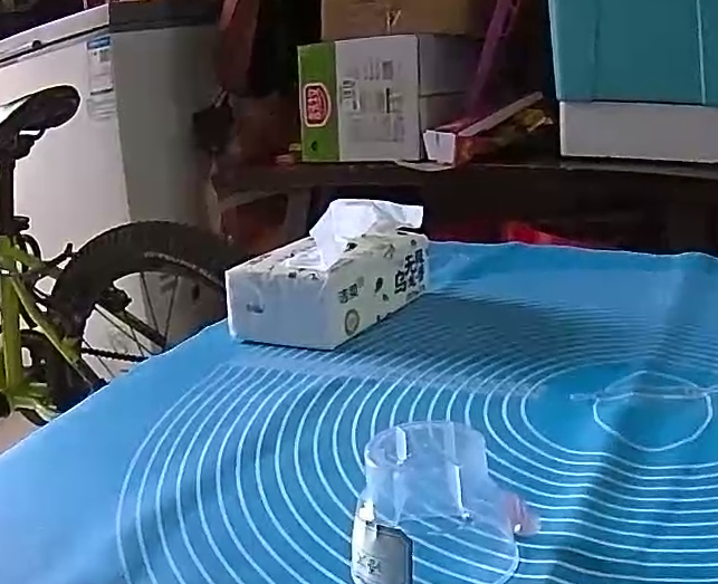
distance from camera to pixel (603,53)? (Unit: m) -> roughly 1.152 m
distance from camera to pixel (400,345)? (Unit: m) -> roughly 0.536 m
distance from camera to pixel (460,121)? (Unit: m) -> roughly 1.303 m
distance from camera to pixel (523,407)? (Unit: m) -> roughly 0.426 m
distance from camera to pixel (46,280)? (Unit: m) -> roughly 1.093 m
